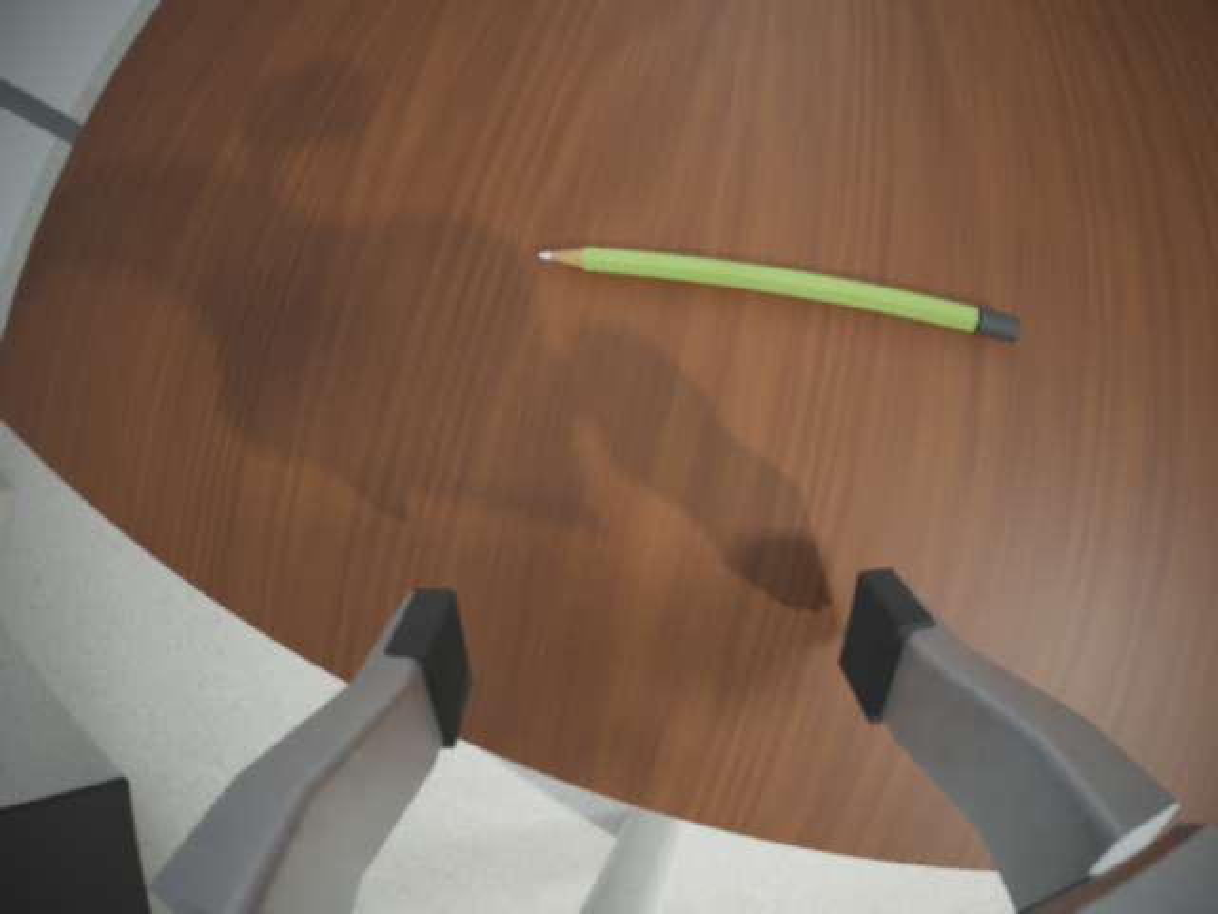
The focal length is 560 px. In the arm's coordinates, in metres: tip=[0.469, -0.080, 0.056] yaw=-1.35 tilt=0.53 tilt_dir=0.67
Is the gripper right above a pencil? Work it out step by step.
Pencil: pixel (796, 286)
Going straight down, the gripper lands at: (678, 615)
Error right in the image ≈ 0.036 m
Error up in the image ≈ 0.083 m
Image right, in the arm's axes = (cos(yaw), sin(yaw)) = (cos(-1.35), sin(-1.35)) = (0.219, -0.976)
Image up, in the arm's axes = (-sin(yaw), cos(yaw)) = (0.976, 0.219)
Move = error right × image right + error up × image up = 0.036 × (0.219, -0.976) + 0.083 × (0.976, 0.219) = (0.089, -0.017) m
Goal = tip + move = (0.469, -0.080) + (0.089, -0.017) = (0.558, -0.097) m
Length of the move = √(0.089² + (-0.017)²) = 0.091 m
Lined up (within 0.02 m)? 0.091 ≥ 0.02, so no
